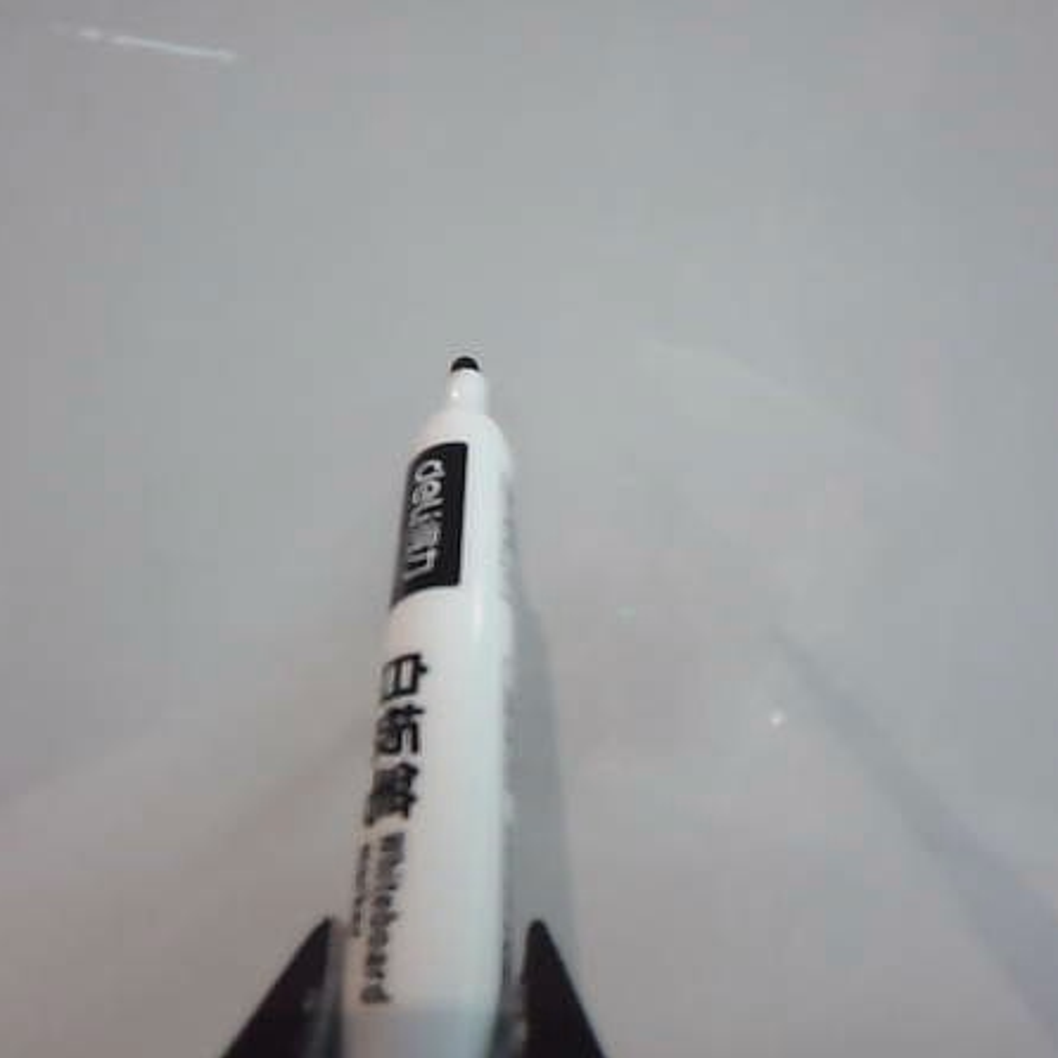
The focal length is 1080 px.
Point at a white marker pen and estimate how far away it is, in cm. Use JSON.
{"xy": [425, 693], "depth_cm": 11.1}
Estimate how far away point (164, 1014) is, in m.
0.30
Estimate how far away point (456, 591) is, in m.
0.12
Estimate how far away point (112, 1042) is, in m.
0.32
